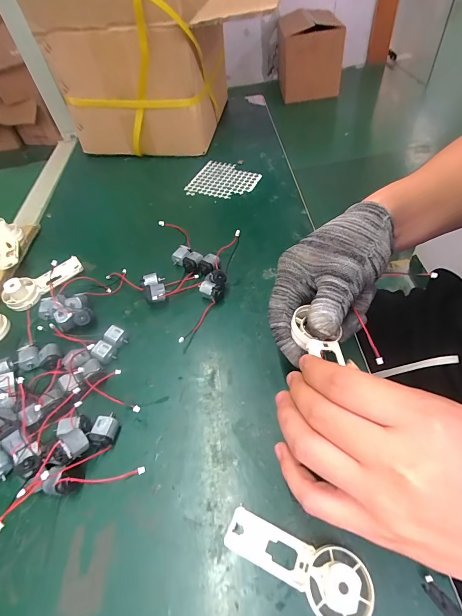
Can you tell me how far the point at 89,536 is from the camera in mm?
232

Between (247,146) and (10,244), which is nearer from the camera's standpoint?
(10,244)

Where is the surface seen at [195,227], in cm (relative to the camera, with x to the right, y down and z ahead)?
(-5.0, -11.1, 44.0)

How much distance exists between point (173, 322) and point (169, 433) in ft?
0.39

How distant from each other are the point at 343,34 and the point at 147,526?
294.1 centimetres

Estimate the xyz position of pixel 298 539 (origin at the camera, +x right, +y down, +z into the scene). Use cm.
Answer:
(4.7, 16.1, 22.2)

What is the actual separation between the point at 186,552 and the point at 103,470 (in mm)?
91

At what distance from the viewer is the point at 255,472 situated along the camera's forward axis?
253 mm

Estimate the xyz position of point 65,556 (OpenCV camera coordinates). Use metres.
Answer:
(-0.117, 0.175, 0.225)

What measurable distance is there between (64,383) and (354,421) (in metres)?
0.25

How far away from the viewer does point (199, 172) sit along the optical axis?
0.52m

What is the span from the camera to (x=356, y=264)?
0.818ft

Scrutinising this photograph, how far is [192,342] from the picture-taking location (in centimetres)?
32.8

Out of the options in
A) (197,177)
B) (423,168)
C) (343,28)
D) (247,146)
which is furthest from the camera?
(343,28)

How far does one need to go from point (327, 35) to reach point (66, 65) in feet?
7.47

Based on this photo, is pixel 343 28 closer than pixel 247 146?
No

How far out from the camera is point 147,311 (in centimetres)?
36.1

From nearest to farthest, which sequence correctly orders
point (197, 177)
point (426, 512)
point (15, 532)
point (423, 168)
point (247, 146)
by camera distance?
1. point (426, 512)
2. point (15, 532)
3. point (423, 168)
4. point (197, 177)
5. point (247, 146)

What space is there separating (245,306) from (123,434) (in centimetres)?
17.3

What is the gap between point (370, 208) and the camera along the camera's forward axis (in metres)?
0.28

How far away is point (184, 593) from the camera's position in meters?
0.21

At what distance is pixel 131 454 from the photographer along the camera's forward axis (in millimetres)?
269
